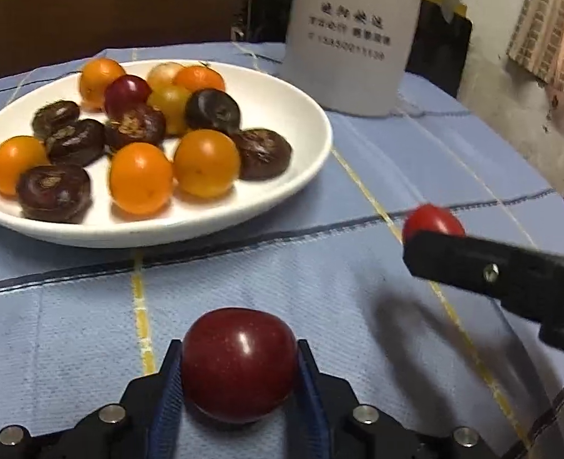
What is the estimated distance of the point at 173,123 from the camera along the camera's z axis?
8.62 inches

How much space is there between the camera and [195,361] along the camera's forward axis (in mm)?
97

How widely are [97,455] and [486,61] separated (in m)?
1.716

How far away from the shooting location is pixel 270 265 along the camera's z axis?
0.172 meters

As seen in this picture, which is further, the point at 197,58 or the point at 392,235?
the point at 197,58

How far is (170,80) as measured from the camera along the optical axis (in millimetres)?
268

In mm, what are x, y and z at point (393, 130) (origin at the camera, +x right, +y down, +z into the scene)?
(121, -107, 344)

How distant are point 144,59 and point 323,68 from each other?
244 millimetres

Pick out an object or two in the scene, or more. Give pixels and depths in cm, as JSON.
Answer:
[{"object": "tomato", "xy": [432, 220], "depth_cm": 12.8}, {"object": "white oval plate", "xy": [143, 234], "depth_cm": 12.7}, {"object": "tall white bottle", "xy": [354, 11], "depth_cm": 27.7}, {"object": "dark red round fruit", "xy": [238, 365], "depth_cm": 9.4}]

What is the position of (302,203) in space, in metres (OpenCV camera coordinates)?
(0.013, -0.016, 0.215)

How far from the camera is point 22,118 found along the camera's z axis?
210 millimetres

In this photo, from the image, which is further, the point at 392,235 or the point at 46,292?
the point at 392,235

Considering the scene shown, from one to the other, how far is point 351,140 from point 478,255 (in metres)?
0.216

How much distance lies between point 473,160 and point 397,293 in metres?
0.245

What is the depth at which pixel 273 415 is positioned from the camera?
11.5 centimetres

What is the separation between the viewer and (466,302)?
17.9 cm

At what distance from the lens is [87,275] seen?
0.144m

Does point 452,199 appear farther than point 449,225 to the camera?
Yes
